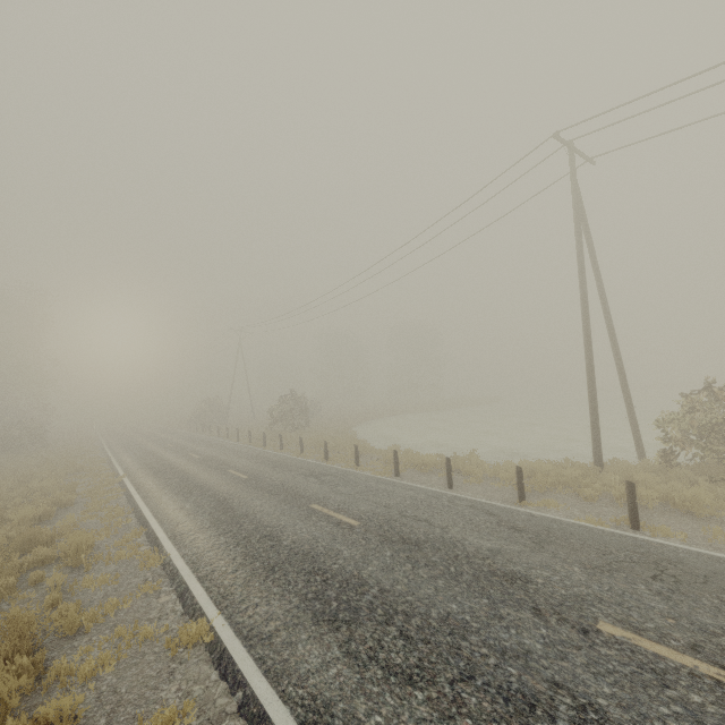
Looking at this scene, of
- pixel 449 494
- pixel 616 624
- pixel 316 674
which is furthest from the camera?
pixel 449 494

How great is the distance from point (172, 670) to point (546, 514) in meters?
8.09

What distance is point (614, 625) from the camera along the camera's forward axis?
4.67 meters

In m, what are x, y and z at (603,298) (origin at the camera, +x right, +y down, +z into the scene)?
(9.30, -2.47, 14.00)

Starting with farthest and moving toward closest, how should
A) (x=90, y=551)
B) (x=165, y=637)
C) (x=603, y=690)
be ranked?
(x=90, y=551) → (x=165, y=637) → (x=603, y=690)

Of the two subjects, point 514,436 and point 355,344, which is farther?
point 355,344

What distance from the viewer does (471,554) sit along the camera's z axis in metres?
6.86

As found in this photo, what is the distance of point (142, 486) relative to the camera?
14.8m

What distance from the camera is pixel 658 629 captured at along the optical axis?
15.0 ft

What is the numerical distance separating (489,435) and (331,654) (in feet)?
73.3

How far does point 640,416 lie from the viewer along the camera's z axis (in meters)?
30.1

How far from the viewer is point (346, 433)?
26047mm

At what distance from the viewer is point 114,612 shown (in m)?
6.32

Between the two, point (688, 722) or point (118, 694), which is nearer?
point (688, 722)

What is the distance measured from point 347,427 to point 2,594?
1020 inches

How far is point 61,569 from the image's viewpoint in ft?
26.8

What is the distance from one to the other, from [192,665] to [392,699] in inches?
112

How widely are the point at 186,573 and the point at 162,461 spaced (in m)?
15.0

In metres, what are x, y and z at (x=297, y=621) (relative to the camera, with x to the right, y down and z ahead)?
(-0.96, 3.83, 5.36)

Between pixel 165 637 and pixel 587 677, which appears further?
pixel 165 637

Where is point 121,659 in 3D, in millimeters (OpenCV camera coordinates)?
(-3411, 4214, 5137)

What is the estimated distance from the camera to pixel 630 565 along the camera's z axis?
242 inches
